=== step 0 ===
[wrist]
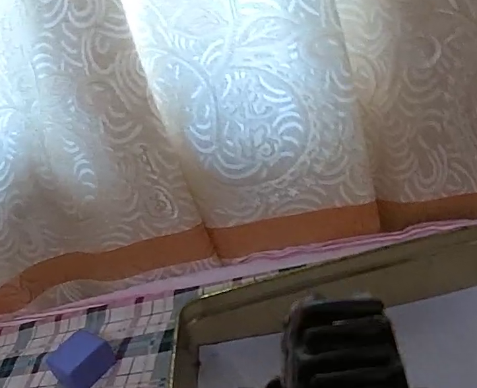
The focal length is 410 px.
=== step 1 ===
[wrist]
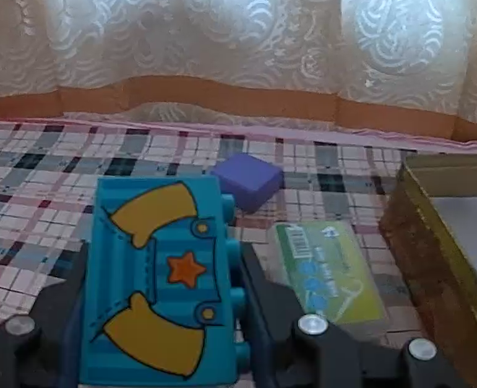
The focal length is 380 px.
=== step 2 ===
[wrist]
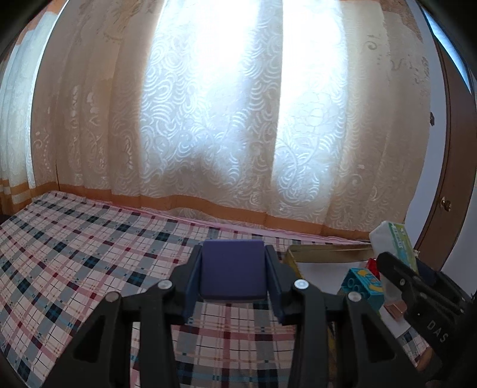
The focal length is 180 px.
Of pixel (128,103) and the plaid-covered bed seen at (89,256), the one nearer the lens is the plaid-covered bed seen at (89,256).
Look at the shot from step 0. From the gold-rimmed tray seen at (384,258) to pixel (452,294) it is 2 inches.
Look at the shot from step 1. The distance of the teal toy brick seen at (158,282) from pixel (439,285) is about 6 inches.
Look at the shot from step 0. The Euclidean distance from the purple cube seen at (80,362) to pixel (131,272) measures 5 inches.
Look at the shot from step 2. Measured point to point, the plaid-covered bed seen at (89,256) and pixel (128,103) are 11 inches apart.
